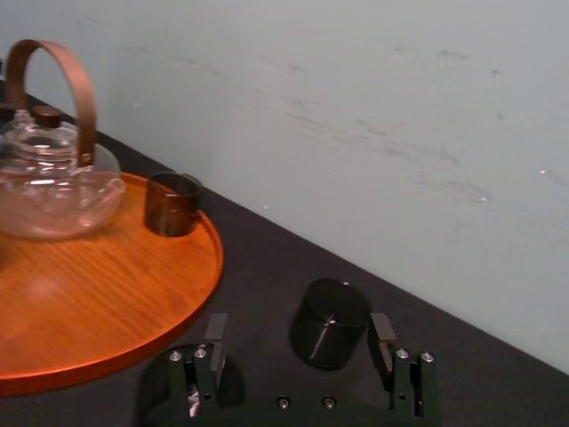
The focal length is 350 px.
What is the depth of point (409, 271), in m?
0.49
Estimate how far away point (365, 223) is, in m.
0.49
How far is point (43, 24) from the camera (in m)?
0.64
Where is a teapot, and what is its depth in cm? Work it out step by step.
Pixel: (62, 186)
Endpoints: (62, 46), (62, 238)
Apparent span = 238 - 46 = 192 px
Physical span ~ 18.7 cm
Distance from the camera = focal length * physical span / apparent span = 350 * 18.7 / 192 = 34.1 cm
